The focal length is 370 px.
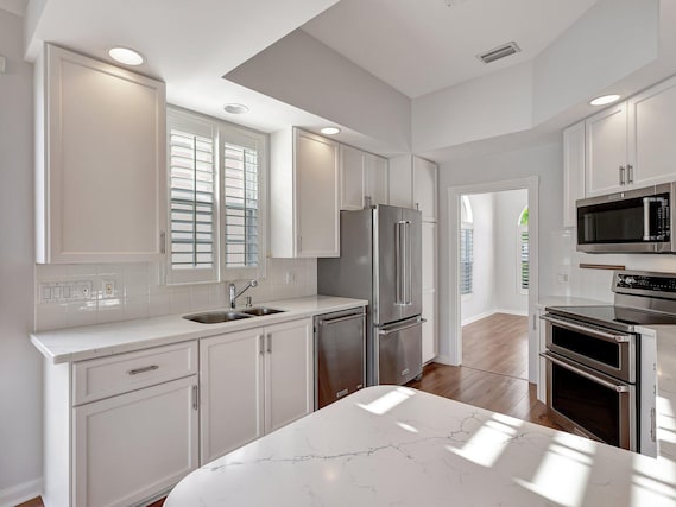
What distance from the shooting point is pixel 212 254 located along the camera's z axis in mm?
2788

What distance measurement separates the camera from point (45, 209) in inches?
70.5

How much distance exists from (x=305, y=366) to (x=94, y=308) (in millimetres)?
1455

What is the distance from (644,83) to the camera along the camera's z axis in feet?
7.99

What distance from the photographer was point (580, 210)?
121 inches

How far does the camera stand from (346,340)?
10.1 feet

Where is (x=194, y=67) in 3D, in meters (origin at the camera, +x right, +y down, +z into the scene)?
(-0.82, -1.06, 2.06)

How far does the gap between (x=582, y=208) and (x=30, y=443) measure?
4061mm

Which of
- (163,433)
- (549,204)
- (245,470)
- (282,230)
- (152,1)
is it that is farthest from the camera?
(549,204)

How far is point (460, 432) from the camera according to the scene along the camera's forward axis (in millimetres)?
900

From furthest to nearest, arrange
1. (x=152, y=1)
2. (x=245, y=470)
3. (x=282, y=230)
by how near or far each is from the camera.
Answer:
(x=282, y=230) > (x=152, y=1) > (x=245, y=470)

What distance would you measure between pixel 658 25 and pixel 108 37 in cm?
273

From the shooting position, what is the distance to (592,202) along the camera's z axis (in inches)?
117

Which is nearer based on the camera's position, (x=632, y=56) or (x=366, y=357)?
(x=632, y=56)

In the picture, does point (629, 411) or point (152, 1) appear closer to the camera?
point (152, 1)

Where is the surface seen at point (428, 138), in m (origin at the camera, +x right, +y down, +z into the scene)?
(0.92, -1.18, 3.84)

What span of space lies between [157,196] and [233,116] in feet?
3.26

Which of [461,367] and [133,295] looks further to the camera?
[461,367]

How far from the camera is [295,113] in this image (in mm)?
2780

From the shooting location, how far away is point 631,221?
2.62 metres

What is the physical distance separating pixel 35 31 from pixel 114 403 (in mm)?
1828

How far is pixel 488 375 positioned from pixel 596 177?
2251 mm

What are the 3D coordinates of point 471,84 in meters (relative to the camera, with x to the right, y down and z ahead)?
(1.24, -1.59, 3.54)
